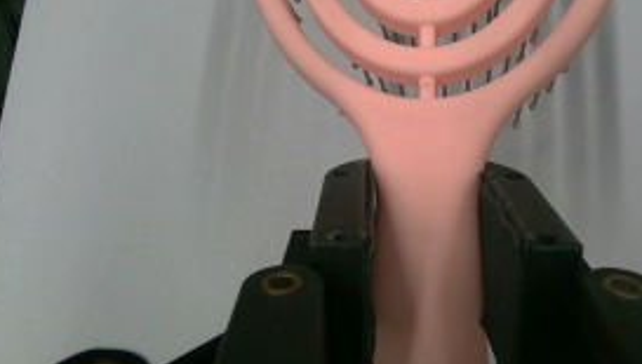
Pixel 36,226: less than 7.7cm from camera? Nope
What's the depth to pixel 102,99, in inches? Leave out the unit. 7.2
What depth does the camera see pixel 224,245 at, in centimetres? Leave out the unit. 16.9
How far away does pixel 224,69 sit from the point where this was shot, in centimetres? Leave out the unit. 17.9
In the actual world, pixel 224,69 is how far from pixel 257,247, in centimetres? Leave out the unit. 6.2
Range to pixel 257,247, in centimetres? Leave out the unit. 16.7
